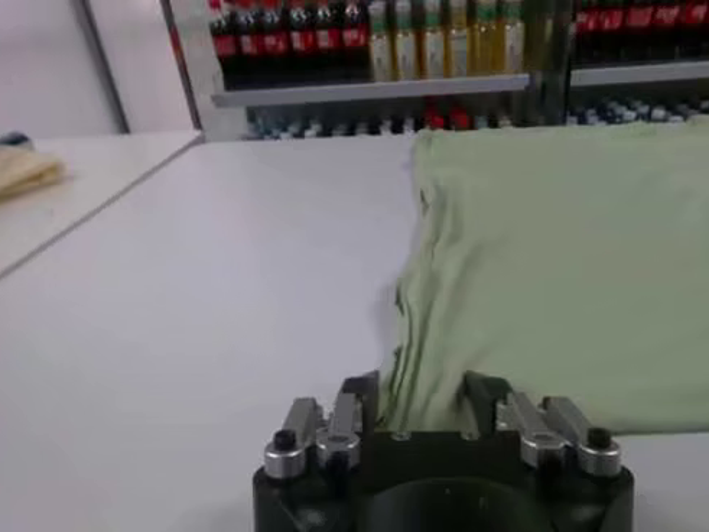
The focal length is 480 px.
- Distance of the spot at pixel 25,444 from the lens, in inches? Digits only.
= 9.1
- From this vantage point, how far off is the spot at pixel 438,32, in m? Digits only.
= 1.292
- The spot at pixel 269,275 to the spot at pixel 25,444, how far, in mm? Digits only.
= 163
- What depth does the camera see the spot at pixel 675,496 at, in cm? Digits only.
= 17.2
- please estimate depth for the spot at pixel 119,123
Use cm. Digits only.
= 223.9
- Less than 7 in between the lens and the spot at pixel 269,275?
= No
